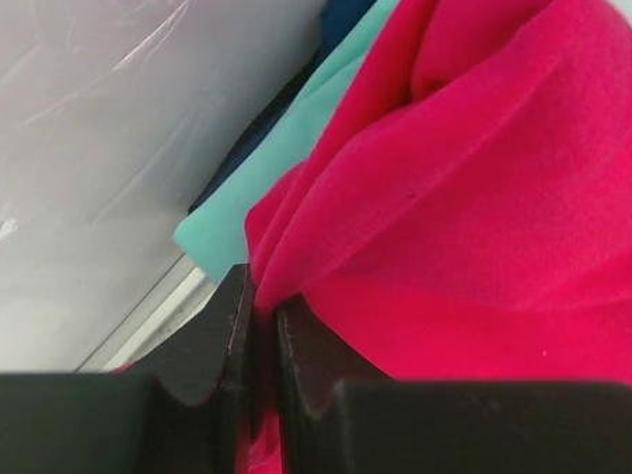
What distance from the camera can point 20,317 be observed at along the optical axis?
10.31 inches

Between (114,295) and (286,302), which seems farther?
(114,295)

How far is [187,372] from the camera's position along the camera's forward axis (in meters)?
0.08

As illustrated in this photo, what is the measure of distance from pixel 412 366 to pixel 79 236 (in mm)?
168

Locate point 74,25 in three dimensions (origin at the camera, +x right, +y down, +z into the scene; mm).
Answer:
(-68, -59, 146)

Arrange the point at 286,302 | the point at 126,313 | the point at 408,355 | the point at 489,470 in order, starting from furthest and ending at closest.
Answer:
1. the point at 126,313
2. the point at 408,355
3. the point at 286,302
4. the point at 489,470

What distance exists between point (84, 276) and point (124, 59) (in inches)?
5.85

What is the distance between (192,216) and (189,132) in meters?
0.04

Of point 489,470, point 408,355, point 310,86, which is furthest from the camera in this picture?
point 310,86

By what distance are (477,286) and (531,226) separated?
20 mm

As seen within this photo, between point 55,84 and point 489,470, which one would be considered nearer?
point 489,470

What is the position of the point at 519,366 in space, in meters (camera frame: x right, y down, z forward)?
(0.052, 0.034, 0.149)

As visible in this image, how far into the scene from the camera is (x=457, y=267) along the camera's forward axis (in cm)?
14.0

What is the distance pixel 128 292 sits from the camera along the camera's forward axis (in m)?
0.35

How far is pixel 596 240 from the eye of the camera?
0.461ft

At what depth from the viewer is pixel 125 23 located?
0.16 meters

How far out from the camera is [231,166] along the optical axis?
273 millimetres

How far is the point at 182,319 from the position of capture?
356 mm

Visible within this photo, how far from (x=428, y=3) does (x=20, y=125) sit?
123 millimetres

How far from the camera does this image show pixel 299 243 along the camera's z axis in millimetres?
116

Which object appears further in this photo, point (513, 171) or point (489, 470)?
point (513, 171)

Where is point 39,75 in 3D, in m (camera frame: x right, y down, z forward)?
(-0.079, -0.047, 0.150)
